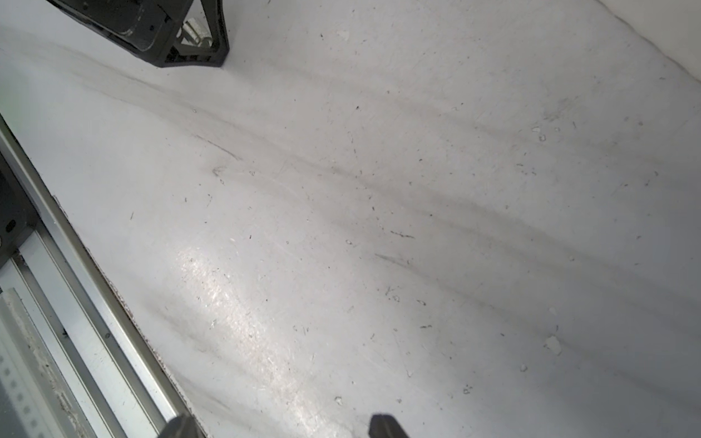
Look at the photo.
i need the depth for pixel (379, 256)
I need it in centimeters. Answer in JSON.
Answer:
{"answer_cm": 22.8}
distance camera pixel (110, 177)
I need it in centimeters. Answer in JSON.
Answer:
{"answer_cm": 25.2}
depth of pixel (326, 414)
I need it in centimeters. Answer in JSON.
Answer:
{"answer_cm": 21.9}
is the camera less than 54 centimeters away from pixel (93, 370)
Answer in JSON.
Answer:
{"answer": true}
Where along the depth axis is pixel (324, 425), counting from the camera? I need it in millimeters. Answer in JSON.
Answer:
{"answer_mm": 219}
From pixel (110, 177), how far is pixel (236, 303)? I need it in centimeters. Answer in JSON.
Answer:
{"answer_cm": 13.3}
